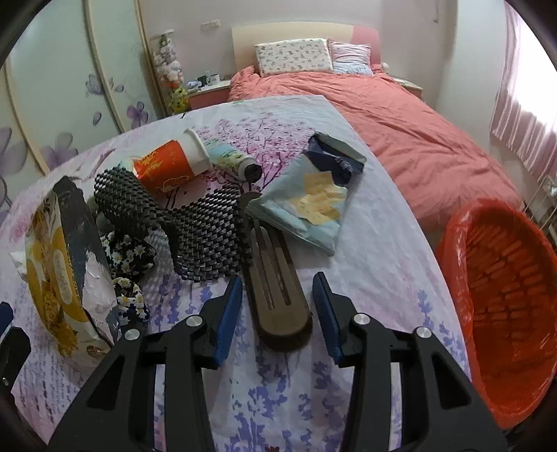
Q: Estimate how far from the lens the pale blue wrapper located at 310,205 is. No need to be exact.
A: 0.14 metres.
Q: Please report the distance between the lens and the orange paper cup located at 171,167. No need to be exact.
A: 0.16 metres.
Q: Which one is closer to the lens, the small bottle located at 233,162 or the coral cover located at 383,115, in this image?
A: The small bottle.
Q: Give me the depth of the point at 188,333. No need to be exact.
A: 0.07 metres.
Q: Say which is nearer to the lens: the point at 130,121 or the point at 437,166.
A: The point at 437,166.
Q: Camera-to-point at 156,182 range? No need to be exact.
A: 0.16 metres.
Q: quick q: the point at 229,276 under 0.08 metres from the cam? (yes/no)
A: No.
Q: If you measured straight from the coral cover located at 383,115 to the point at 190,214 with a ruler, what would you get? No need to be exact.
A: 1.10 metres.
